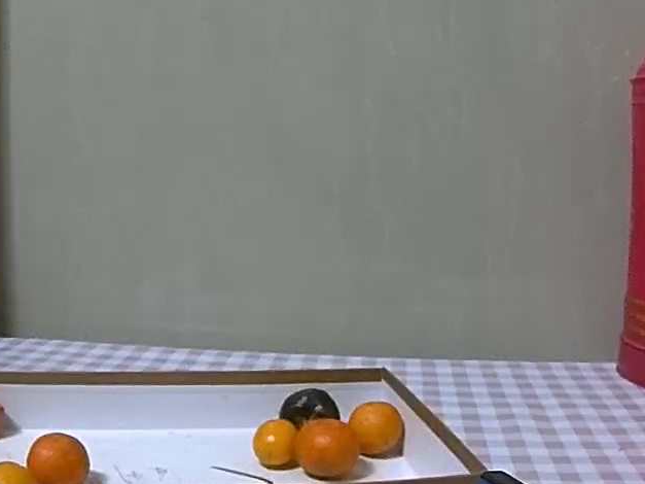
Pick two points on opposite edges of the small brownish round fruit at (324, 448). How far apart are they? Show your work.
Actual size ≈ 4.0 cm
Opposite edges: (296, 448), (359, 448)
Size in pixels = 359 - 296 = 63 px
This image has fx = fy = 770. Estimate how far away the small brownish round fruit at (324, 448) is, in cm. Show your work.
Depth = focal length * actual size / size in pixels = 770 * 4.0 / 63 = 48.9 cm
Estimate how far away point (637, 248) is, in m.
0.655
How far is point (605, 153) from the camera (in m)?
0.735
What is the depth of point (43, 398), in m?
0.567
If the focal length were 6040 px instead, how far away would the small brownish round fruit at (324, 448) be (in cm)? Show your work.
Depth = focal length * actual size / size in pixels = 6040 * 4.0 / 63 = 383.5 cm
